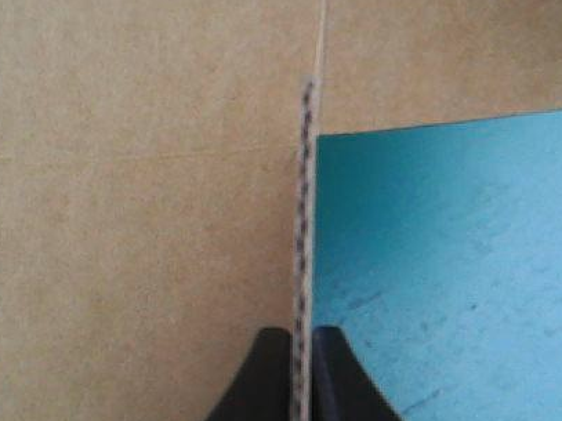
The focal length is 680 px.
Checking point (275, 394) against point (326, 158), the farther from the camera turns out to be point (326, 158).
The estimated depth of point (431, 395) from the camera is 11.2in.
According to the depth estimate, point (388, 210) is 11.8in from the camera.
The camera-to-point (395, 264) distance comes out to 11.6in.
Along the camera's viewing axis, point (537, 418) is 11.1in out.
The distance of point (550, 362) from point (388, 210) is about 3.6in.
